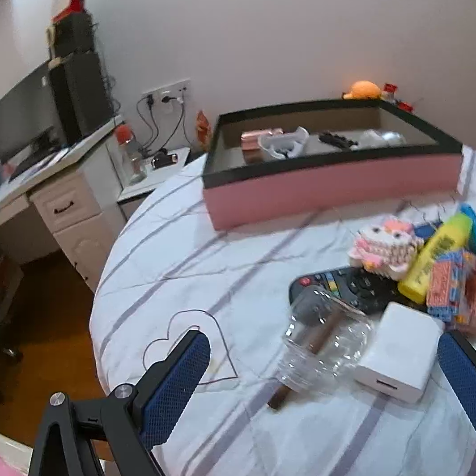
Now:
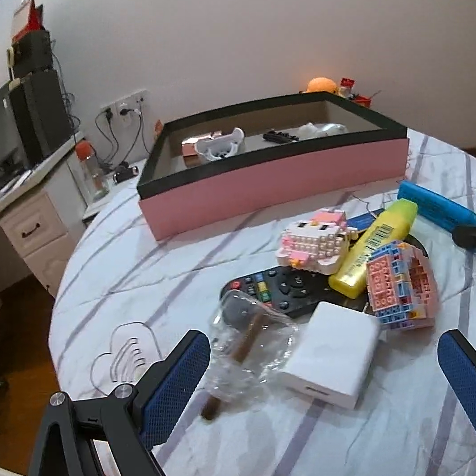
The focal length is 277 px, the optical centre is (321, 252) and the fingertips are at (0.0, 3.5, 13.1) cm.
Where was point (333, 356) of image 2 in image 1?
[402, 354]
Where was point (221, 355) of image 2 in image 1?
[296, 346]
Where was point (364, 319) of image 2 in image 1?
[431, 322]
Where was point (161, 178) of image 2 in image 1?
[225, 170]
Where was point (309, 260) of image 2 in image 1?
[382, 264]
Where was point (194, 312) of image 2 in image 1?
[260, 304]
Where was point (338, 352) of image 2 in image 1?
[407, 350]
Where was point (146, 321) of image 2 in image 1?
[209, 310]
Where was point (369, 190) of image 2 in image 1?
[424, 200]
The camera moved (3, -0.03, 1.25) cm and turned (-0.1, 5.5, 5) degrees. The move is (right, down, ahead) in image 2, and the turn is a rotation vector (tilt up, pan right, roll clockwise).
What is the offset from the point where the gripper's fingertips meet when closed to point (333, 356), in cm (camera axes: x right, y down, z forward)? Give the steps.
In image 1: (402, 354)
Lens distortion: too large to triangulate
Depth ~ 12.7 cm
Right of the camera ~ 0.6 cm
Down from the camera ~ 5.0 cm
From the fingertips = (right, down, depth) - fingertips = (0.6, 5.0, 12.7) - (0.0, 3.5, 13.1) = (0.6, 1.5, -0.4) cm
Between the fingers? maybe
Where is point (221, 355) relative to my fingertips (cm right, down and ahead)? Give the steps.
In image 1: (296, 346)
Lens distortion: too large to triangulate
Depth ~ 14.1 cm
Right of the camera ~ -5.6 cm
Down from the camera ~ 5.8 cm
From the fingertips = (right, down, depth) - fingertips = (-5.6, 5.8, 14.1) - (0.0, 3.5, 13.1) = (-5.6, 2.3, 1.0) cm
Between the fingers? no
